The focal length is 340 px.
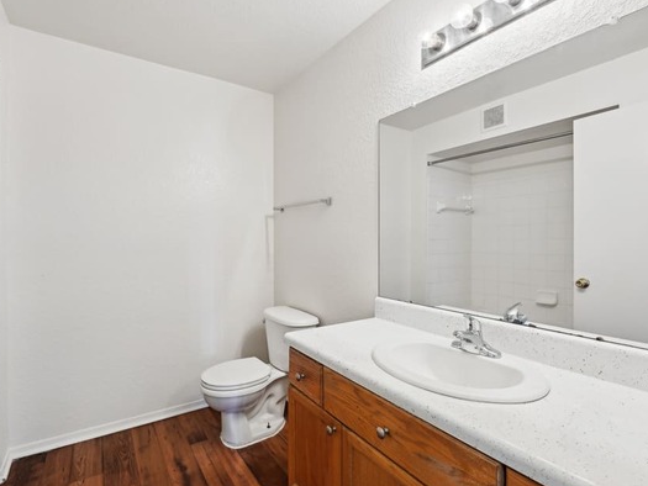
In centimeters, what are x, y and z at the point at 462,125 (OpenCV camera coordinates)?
(56, -49, 142)

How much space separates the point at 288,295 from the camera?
8.03 ft

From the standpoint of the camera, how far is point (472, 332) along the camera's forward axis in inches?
47.9

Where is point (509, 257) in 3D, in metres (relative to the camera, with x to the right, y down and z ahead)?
(0.68, 0.05, 1.29)

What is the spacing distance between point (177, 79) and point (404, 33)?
1482mm

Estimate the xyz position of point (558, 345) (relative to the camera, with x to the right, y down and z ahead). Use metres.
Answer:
(0.71, 0.31, 1.08)

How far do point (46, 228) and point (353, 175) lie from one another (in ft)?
5.69

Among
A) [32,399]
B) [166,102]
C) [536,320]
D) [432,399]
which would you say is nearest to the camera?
[432,399]

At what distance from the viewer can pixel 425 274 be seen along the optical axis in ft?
5.17

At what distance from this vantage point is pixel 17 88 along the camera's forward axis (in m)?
1.71

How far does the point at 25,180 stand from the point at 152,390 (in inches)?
56.6

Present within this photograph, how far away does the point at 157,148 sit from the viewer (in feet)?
6.93

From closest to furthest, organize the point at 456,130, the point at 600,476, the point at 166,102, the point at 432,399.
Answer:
the point at 600,476 → the point at 432,399 → the point at 456,130 → the point at 166,102

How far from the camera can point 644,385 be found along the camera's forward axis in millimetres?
921

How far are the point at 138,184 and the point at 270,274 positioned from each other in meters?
1.12

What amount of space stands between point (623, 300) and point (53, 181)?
8.35 feet

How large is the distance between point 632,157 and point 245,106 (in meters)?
2.22

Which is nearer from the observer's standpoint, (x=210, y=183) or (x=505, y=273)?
(x=505, y=273)

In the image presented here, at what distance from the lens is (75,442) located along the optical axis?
1865mm

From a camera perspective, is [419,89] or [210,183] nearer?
[419,89]

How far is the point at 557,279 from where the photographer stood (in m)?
1.15

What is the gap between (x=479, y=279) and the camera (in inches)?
53.8

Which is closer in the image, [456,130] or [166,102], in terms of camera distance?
[456,130]
